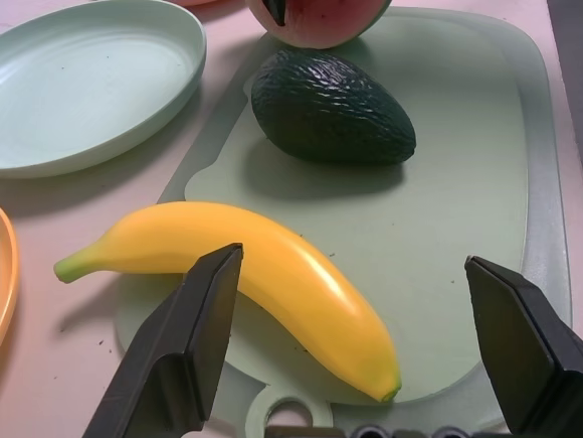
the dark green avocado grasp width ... 0.06 metres
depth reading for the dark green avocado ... 0.21 metres
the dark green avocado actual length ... 0.09 metres
